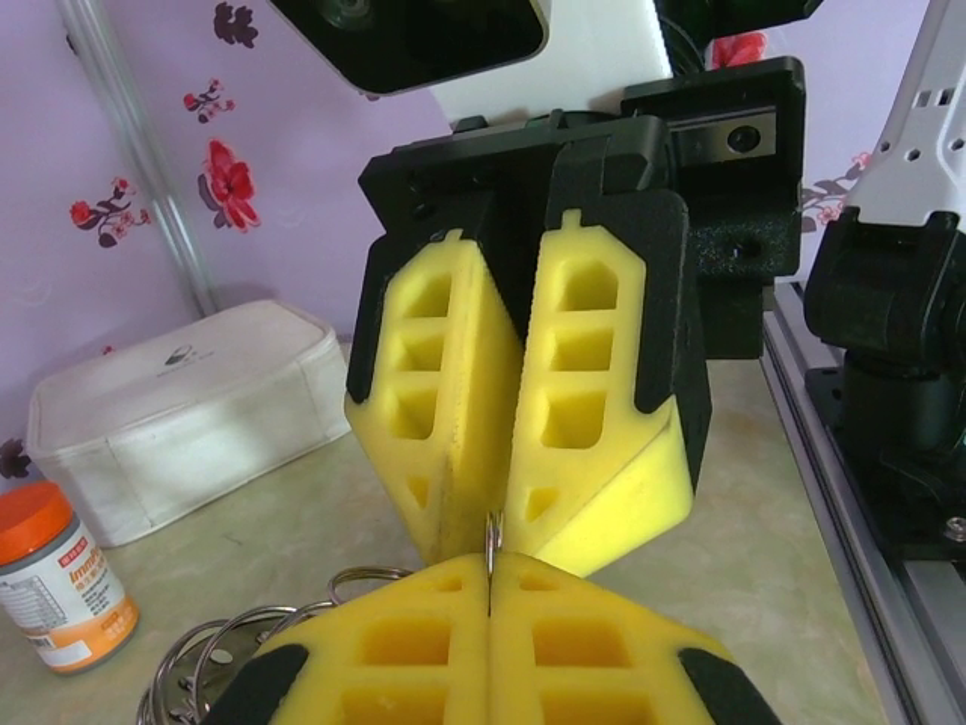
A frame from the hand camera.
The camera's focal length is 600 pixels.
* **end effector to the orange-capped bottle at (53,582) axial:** 0.155 m
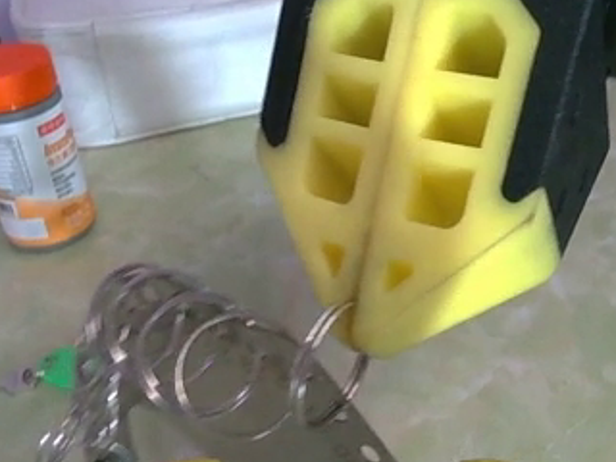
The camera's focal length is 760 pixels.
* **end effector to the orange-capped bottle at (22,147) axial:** 0.292 m
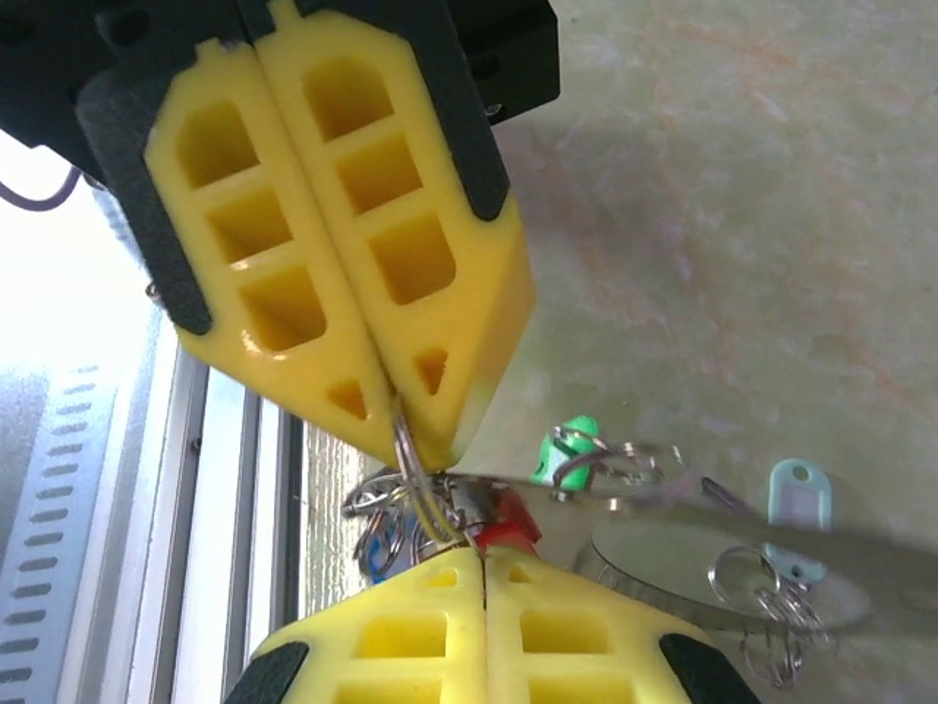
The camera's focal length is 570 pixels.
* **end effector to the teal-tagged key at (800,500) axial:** 0.110 m
